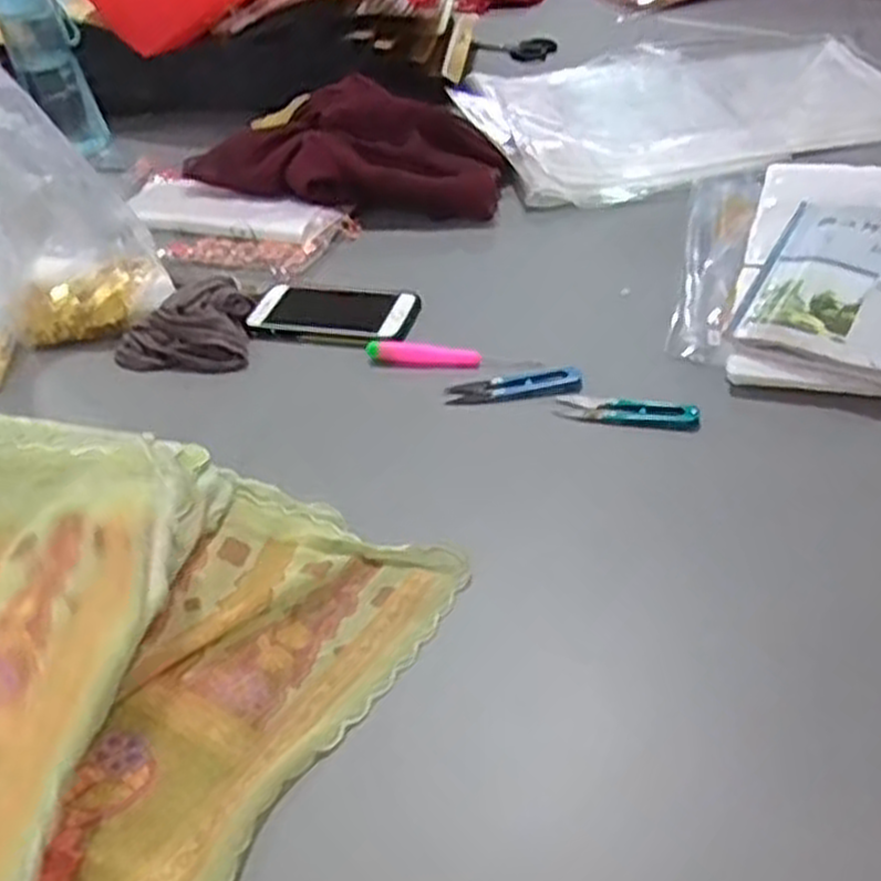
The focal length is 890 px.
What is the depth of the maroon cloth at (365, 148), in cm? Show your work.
Opposite edges: (187, 160), (496, 212)
True size across the view: about 31.1 cm
Size in the image = sqrt((496 - 187)^2 + (212 - 160)^2) = 313 px
Depth = focal length * true size / size in the image = 890 * 31.1 / 313 = 88.4 cm
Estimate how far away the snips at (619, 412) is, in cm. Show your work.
Opposite edges: (557, 407), (700, 419)
True size across the view: about 10.3 cm
Size in the image = sqrt((700 - 557)^2 + (419 - 407)^2) = 144 px
Depth = focal length * true size / size in the image = 890 * 10.3 / 144 = 63.7 cm
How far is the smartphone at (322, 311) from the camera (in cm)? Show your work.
Opposite edges: (252, 309), (416, 320)
True size across the view: about 13.8 cm
Size in the image = sqrt((416 - 252)^2 + (320 - 309)^2) = 164 px
Depth = focal length * true size / size in the image = 890 * 13.8 / 164 = 74.9 cm
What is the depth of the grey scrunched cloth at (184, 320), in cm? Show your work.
Opposite edges: (117, 344), (248, 343)
True size across the view: about 10.7 cm
Size in the image = sqrt((248 - 117)^2 + (344 - 343)^2) = 131 px
Depth = focal length * true size / size in the image = 890 * 10.7 / 131 = 72.7 cm
